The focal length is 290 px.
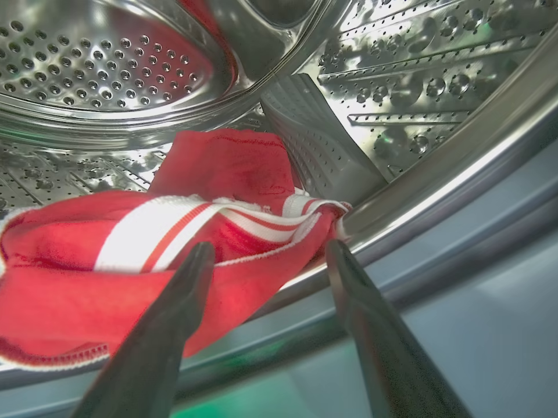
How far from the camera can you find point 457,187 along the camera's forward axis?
0.109m

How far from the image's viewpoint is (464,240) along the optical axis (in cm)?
10.8

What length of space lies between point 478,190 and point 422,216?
0.022 meters

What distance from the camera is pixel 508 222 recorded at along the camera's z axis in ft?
0.321

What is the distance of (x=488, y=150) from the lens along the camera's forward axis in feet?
0.334

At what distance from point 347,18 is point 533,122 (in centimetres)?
23.7

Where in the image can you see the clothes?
[71, 278]

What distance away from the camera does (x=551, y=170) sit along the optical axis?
87mm

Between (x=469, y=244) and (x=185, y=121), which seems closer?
(x=469, y=244)

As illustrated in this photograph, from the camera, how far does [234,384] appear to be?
0.137 meters

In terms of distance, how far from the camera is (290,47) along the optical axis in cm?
29.9

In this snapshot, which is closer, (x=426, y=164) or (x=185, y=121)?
(x=426, y=164)

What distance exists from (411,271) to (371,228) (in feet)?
0.080

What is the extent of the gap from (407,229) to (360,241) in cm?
2.1

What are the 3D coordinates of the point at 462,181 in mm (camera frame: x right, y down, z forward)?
(69, -10, 108)

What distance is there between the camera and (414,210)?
120mm

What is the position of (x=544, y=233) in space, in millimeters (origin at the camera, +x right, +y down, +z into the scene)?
(85, 8, 91)
